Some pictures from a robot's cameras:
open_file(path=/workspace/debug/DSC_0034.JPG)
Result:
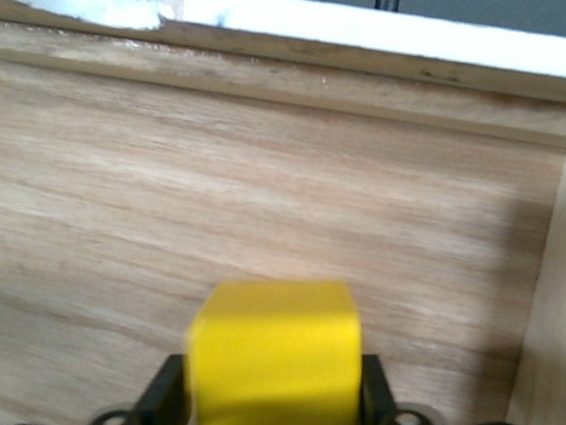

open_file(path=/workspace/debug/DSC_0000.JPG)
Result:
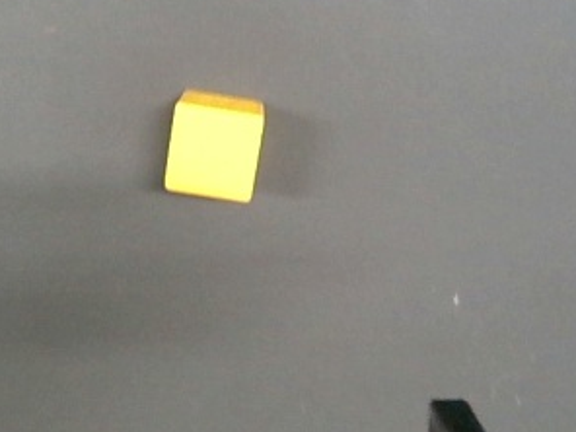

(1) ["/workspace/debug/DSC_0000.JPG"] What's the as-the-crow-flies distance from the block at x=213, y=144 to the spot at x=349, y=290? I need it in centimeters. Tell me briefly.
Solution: Around 14.6 cm, point to point.
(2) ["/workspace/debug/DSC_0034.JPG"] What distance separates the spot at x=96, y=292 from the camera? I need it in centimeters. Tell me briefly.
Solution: Depth: 19.5 cm.
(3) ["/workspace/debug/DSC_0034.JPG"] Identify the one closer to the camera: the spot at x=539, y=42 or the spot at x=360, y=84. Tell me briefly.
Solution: The spot at x=539, y=42, by the look of it.
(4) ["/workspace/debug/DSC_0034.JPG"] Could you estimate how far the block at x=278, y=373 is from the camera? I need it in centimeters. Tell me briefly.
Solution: About 13.3 cm from the camera.
